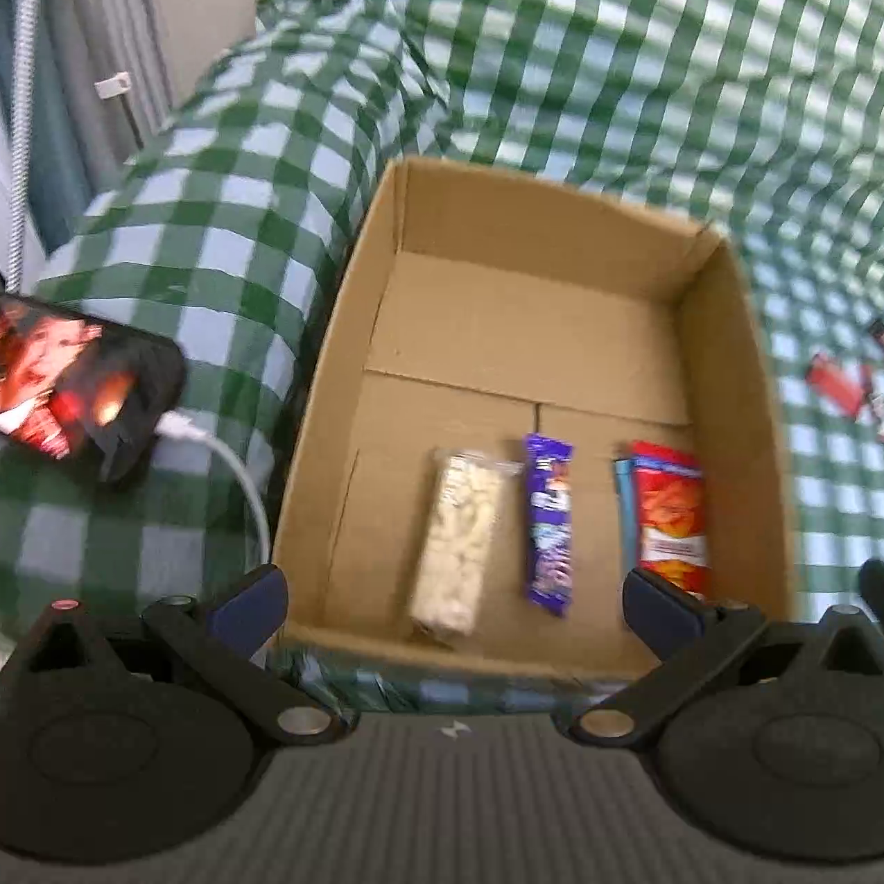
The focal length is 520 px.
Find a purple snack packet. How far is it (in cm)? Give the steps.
Pixel: (547, 456)
Opposite edges: (549, 437), (549, 609)
Size in pixels = 609 - 437 = 172 px
Real size ≈ 11.4 cm
Distance = focal length × real size / size in pixels = 520 × 11.4 / 172 = 34.5 cm
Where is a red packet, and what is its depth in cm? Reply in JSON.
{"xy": [666, 475], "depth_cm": 35.4}
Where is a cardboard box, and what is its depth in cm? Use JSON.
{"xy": [505, 306], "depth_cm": 41.7}
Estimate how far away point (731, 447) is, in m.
0.330
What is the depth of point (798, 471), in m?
0.417
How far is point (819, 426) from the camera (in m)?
0.444
